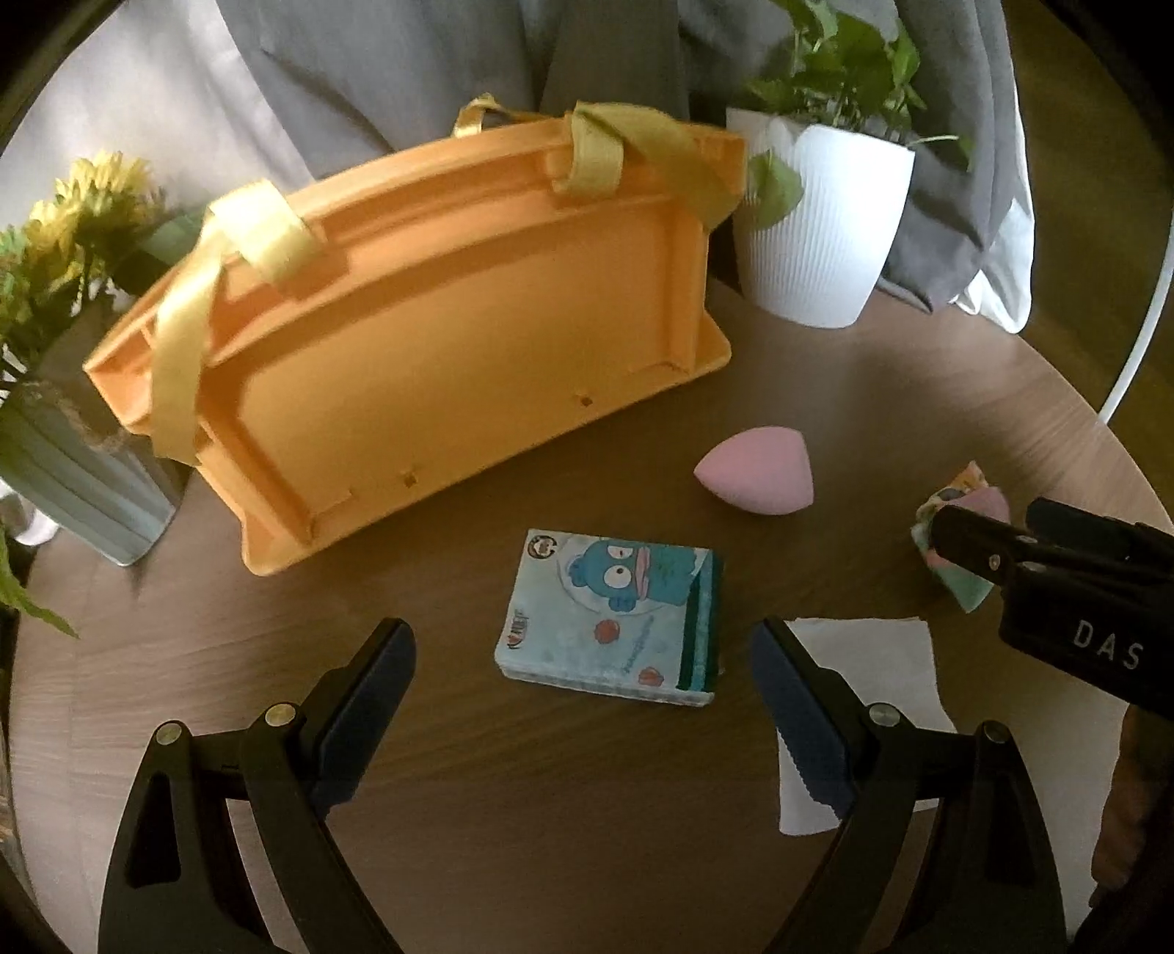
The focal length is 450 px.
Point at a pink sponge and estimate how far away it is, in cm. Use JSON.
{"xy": [760, 472], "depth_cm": 17.3}
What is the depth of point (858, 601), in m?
0.16
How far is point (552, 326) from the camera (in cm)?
18.5
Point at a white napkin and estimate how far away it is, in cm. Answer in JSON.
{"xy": [882, 657], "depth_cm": 13.7}
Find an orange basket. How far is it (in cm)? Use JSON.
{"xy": [470, 312], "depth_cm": 16.0}
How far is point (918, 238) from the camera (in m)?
0.28
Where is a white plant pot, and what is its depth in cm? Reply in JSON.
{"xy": [813, 269], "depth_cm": 24.8}
